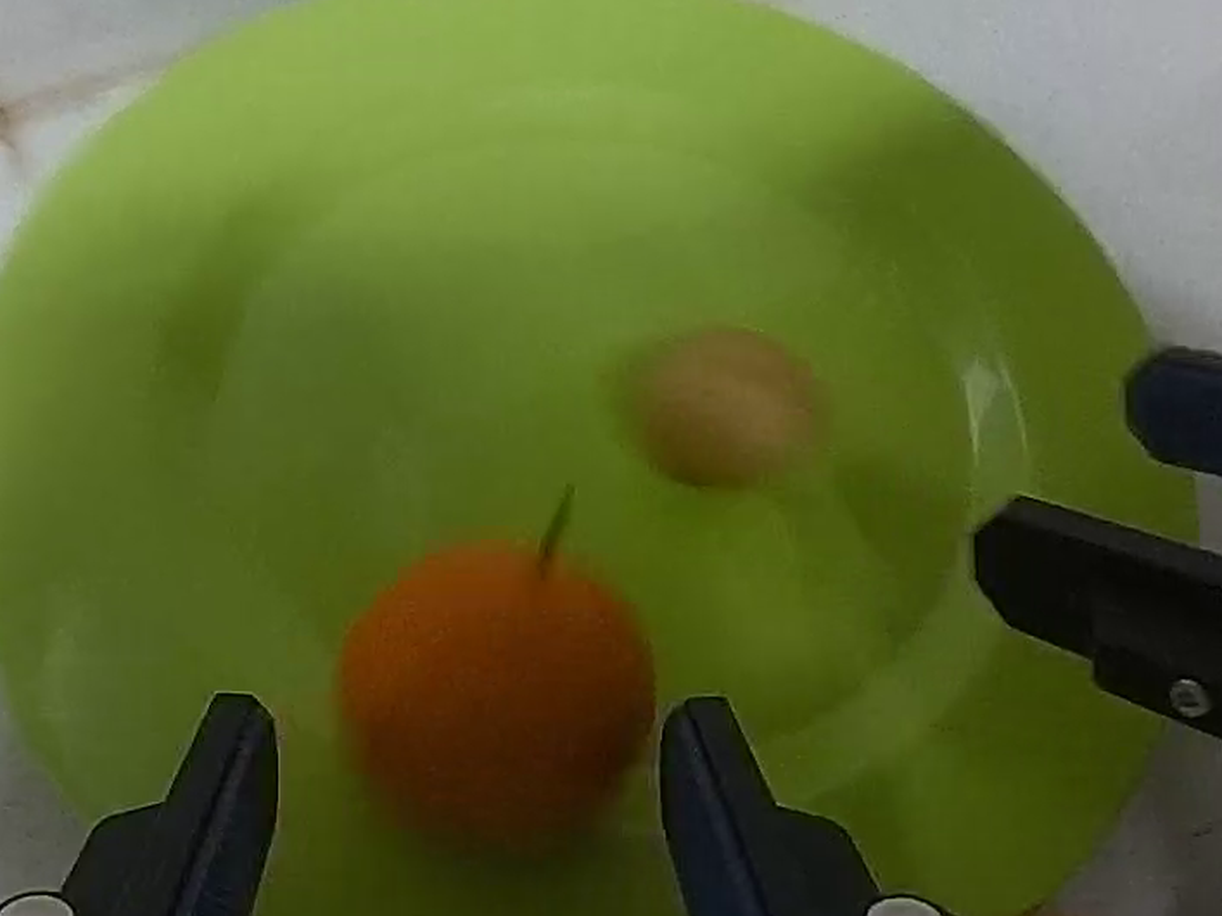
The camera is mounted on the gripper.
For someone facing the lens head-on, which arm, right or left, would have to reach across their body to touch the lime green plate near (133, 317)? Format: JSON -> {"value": "left"}
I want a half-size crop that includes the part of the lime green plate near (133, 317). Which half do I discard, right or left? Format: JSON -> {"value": "right"}
